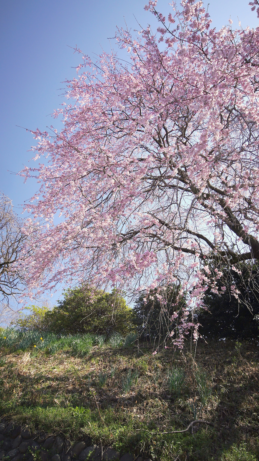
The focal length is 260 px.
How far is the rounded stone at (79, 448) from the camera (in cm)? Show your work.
Edge pixels: (83, 441), (74, 453)
Actual span ≈ 19.9 cm
Apparent span = √((83 − 74)² + (453 − 441)²) = 15 px
Distance from the camera = focal length × actual span ÷ apparent span = 260 × 19.9 ÷ 15 = 344.9 cm
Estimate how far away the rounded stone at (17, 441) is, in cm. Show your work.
Edge pixels: (20, 435), (12, 448)
Actual span ≈ 22.4 cm
Apparent span = √((20 − 12)² + (448 − 435)²) = 15 px
Distance from the camera = focal length × actual span ÷ apparent span = 260 × 22.4 ÷ 15 = 388.3 cm
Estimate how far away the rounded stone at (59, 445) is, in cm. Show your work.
Edge pixels: (59, 436), (59, 453)
Actual span ≈ 21.5 cm
Apparent span = 453 − 436 = 17 px
Distance from the camera = focal length × actual span ÷ apparent span = 260 × 21.5 ÷ 17 = 328.8 cm
